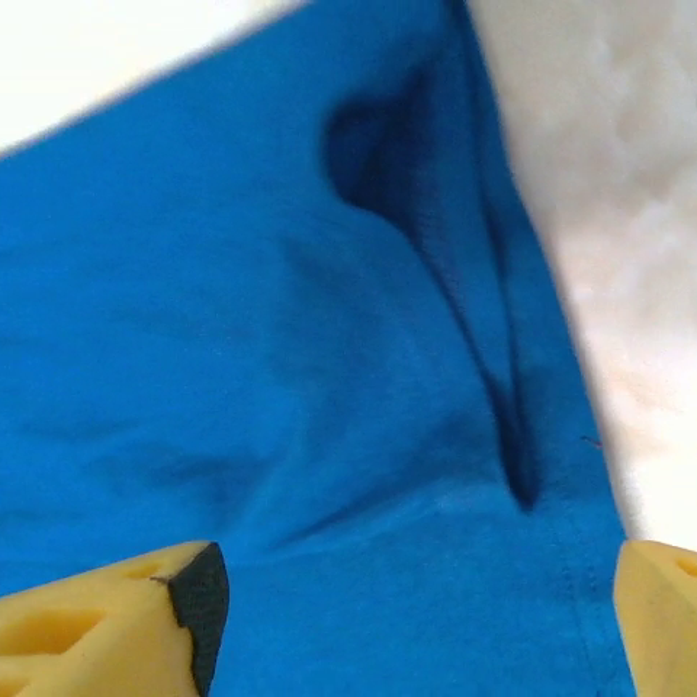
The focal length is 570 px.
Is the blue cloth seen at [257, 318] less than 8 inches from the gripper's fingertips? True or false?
true
